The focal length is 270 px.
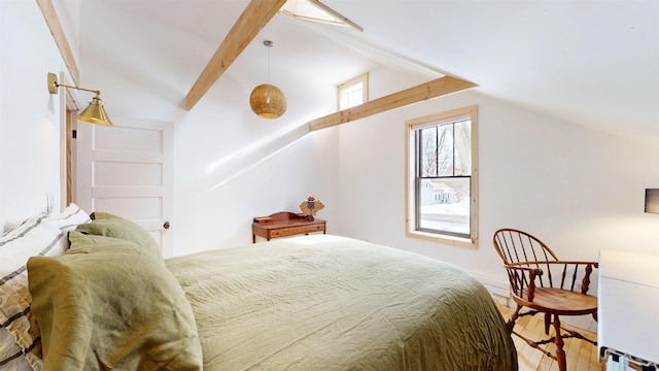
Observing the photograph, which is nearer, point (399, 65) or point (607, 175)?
point (607, 175)

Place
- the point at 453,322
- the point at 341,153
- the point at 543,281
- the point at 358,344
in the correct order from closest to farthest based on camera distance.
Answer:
1. the point at 358,344
2. the point at 453,322
3. the point at 543,281
4. the point at 341,153

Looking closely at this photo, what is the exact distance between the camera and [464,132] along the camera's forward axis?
10.6 ft

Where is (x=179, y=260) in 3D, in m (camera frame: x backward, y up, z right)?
(-1.88, -0.52, -1.05)

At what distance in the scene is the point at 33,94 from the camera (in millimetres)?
1411

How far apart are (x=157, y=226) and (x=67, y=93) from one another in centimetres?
148

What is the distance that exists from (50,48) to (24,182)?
0.97m

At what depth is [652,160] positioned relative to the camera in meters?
2.01

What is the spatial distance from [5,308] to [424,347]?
4.19ft

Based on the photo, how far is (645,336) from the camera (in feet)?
2.86

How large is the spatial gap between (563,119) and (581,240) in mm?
1079

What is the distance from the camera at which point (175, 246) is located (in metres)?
3.18

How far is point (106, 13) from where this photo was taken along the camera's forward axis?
2777 mm

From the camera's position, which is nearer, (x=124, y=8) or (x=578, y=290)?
(x=578, y=290)

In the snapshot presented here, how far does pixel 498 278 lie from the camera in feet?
9.32

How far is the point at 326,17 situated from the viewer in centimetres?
227

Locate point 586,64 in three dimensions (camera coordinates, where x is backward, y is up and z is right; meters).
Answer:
(-1.32, 0.60, 1.26)

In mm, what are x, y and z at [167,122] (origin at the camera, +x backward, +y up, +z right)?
(-3084, 726, -1861)

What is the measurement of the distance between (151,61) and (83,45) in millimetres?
571

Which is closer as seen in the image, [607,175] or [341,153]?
[607,175]

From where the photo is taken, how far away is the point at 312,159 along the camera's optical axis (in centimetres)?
437

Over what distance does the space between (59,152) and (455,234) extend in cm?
387

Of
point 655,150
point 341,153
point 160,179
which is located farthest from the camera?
point 341,153
